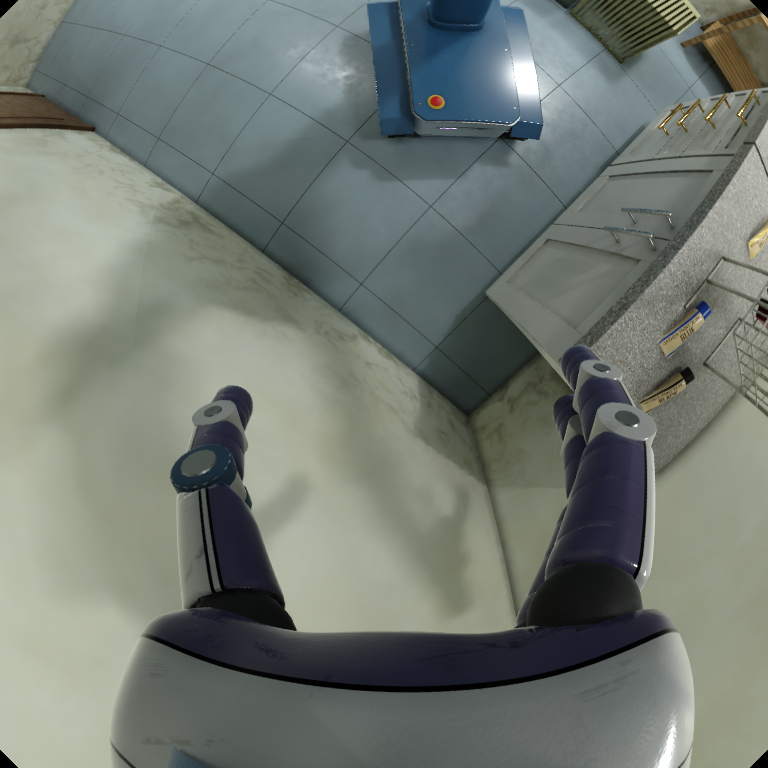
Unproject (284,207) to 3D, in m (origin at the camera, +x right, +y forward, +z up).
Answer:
(-0.376, 1.043, 0.668)

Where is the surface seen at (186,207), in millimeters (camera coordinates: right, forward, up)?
(-764, 940, 683)

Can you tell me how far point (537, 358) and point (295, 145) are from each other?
4.249 ft

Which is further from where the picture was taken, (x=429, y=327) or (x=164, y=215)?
(x=429, y=327)

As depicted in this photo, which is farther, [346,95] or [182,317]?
[346,95]

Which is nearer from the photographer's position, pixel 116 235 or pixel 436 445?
pixel 116 235

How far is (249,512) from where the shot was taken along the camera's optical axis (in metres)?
0.07

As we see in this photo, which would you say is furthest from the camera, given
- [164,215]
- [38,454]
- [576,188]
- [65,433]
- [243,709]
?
[576,188]

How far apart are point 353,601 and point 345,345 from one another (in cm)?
80.0

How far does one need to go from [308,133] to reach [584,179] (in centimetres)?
107.1

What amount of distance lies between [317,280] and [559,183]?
3.384ft

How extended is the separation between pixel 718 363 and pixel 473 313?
909mm

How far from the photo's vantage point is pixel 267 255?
3.725ft

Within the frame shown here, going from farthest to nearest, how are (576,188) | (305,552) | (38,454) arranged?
(576,188) → (305,552) → (38,454)

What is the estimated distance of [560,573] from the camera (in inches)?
1.48

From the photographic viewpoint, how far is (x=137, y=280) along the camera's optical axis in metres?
0.54

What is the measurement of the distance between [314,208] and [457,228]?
0.53 metres

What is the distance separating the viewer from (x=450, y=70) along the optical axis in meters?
0.58

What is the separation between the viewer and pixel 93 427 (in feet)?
1.01

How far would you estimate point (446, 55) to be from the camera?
55.6 centimetres

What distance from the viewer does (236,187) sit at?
998 mm

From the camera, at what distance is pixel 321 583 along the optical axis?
0.41 m

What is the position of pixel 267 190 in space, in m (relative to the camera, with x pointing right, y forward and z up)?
(-0.444, 1.009, 0.738)
